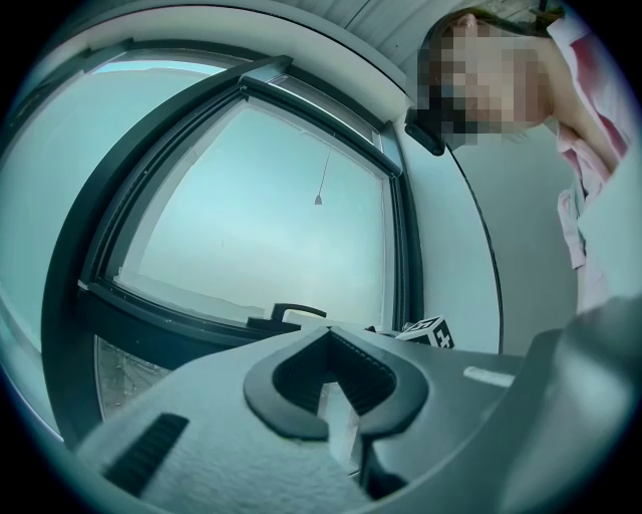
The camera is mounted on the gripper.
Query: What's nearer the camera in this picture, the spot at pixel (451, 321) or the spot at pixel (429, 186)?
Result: the spot at pixel (451, 321)
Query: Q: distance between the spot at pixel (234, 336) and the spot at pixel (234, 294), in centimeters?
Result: roughly 9.8cm
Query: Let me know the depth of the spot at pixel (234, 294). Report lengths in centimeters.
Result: roughly 30.3cm
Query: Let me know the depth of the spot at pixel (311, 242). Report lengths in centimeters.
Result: roughly 43.6cm
